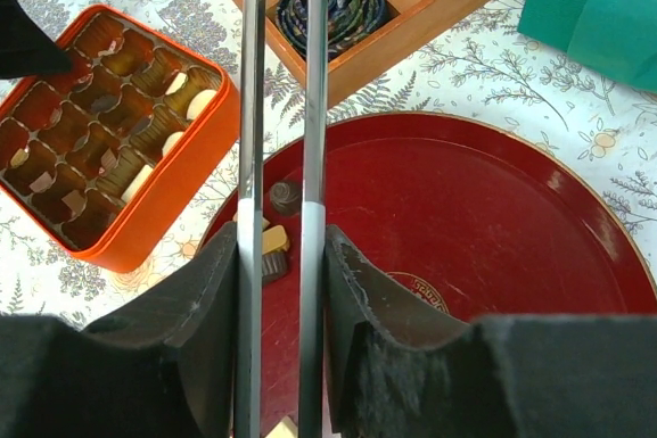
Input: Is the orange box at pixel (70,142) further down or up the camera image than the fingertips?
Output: In the camera image, the orange box at pixel (70,142) appears further up.
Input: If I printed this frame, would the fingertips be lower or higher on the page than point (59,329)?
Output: The fingertips are higher in the frame.
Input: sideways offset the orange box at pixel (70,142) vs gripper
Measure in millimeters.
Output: Looks like 186 mm left.
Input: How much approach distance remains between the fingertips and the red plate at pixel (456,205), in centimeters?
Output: 12.8 cm forward.
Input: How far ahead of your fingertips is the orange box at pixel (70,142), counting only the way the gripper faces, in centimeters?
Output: 21.2 cm ahead.
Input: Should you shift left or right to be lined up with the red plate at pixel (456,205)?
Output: Right, judging by the image.
